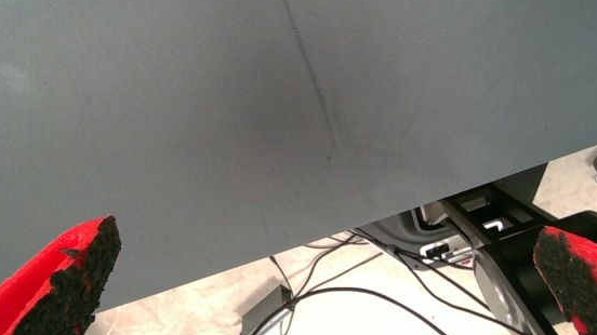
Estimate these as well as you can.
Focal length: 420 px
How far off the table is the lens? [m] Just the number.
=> 0.267
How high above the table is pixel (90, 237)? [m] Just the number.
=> 0.195
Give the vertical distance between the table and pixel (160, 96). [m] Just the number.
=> 0.000
